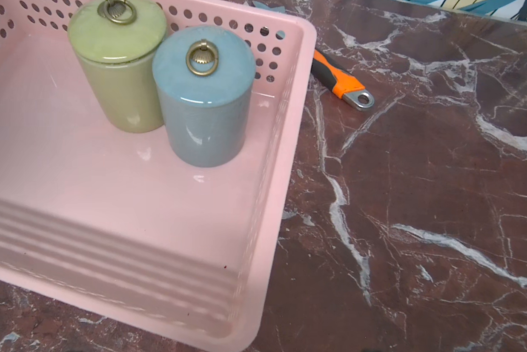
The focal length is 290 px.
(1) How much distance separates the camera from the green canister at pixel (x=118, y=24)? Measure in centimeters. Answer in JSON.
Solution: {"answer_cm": 22.0}
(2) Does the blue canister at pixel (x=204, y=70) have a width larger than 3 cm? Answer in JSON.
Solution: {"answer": true}
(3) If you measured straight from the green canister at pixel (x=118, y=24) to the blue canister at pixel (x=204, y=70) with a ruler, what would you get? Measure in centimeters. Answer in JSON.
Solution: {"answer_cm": 7.8}
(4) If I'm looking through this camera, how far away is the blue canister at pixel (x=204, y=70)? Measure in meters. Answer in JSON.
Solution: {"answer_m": 0.207}
